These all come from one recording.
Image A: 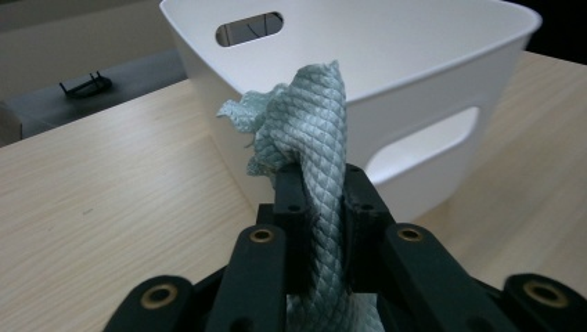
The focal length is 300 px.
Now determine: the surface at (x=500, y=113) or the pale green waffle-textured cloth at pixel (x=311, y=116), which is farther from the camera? The surface at (x=500, y=113) lies farther out.
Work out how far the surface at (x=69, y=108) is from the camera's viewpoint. Depth: 70.2 inches.
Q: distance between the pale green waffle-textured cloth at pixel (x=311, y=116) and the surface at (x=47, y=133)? Around 18.3 inches, point to point.
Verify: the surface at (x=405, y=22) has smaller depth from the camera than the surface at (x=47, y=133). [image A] yes
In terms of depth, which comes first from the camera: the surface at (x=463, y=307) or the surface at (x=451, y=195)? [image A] The surface at (x=463, y=307) sits closer.
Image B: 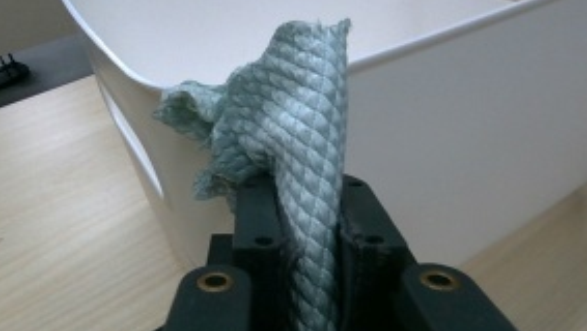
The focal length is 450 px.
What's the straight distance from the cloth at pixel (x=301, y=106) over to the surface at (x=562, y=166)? Estimated: 8.6 inches.
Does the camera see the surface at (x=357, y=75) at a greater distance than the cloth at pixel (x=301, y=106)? yes
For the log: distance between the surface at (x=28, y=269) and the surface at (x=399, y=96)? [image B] It comes to 9.7 inches.
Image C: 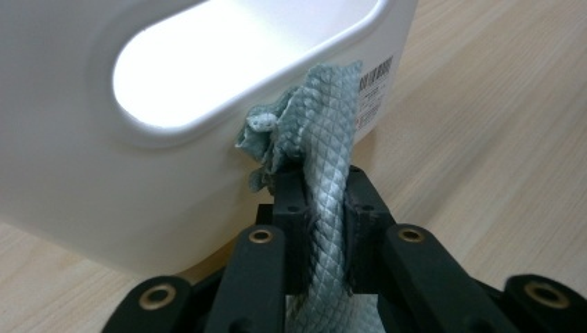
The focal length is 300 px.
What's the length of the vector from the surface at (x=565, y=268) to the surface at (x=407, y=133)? The distance is about 3.8 inches.
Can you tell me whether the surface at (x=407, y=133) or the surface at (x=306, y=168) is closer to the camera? That would be the surface at (x=306, y=168).
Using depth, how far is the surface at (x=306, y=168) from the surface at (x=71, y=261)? Around 5.5 inches.
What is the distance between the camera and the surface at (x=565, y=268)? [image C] I'd estimate 5.3 inches.
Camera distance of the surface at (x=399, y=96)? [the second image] It's roughly 5.5 inches from the lens.
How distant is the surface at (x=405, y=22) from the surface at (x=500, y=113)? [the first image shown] approx 6.7 inches
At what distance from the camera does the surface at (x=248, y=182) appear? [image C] Depth: 4.1 inches.
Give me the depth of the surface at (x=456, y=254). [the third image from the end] It's roughly 8.9 inches from the lens.
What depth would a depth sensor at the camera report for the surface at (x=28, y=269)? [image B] Close to 10.4 inches.
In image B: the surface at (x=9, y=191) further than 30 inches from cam no
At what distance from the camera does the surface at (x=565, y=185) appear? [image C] Its depth is about 6.2 inches.
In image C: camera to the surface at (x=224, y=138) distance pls About 3.3 inches from the camera.
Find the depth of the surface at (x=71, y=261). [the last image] Its depth is about 6.0 inches.
